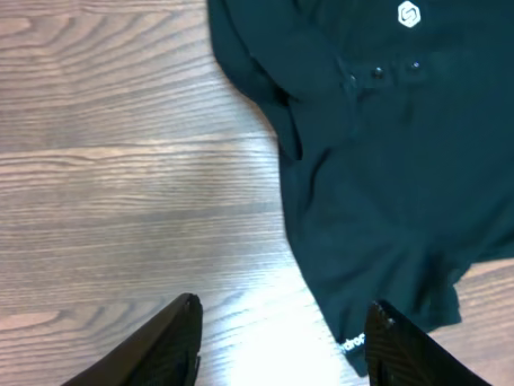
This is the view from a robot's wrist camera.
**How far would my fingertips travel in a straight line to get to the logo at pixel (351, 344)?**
about 32.9 centimetres

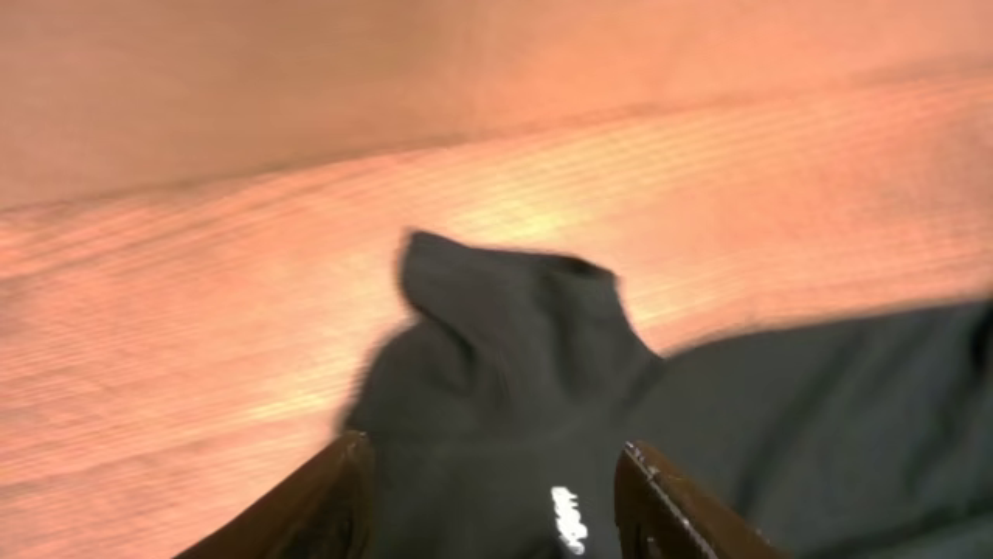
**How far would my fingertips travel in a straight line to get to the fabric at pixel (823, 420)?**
about 31.0 centimetres

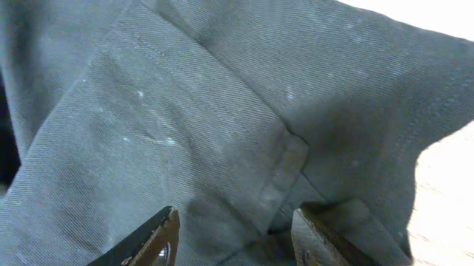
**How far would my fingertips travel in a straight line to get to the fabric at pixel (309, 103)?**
about 6.3 centimetres

